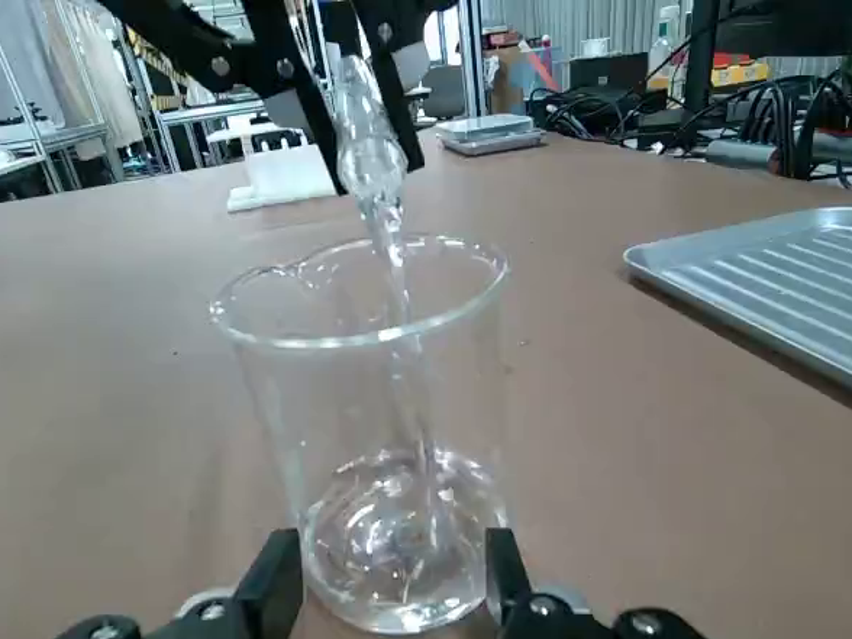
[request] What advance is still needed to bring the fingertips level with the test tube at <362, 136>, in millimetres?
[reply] 56 millimetres
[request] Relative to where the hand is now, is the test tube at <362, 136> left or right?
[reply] left
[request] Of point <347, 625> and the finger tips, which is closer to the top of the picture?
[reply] the finger tips
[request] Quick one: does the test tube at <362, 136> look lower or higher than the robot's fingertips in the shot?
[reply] higher
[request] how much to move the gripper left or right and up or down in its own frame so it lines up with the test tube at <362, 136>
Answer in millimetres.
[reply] 14 millimetres to the left and 124 millimetres up
